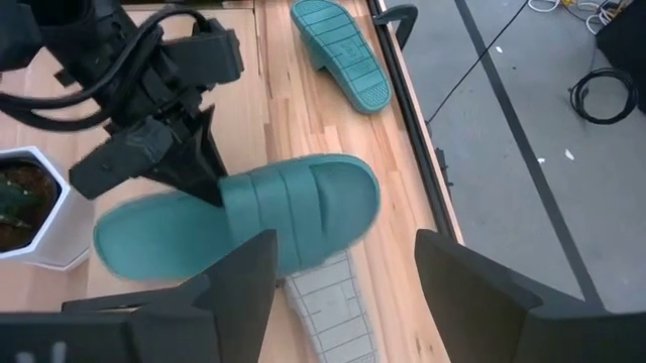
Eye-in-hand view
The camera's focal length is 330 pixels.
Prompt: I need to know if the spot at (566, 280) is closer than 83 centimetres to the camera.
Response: nope

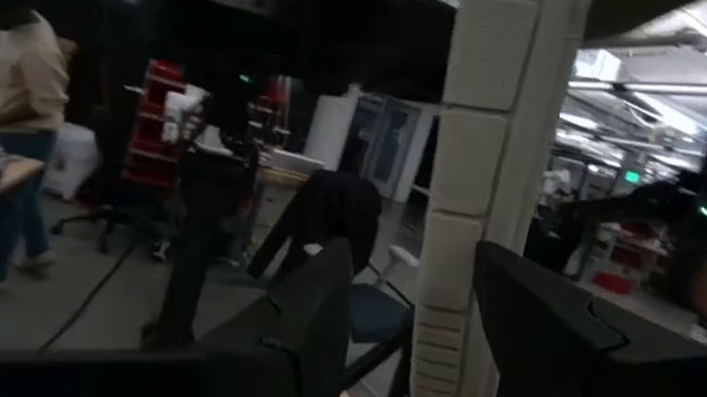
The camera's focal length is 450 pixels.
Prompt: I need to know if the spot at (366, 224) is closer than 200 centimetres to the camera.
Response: nope

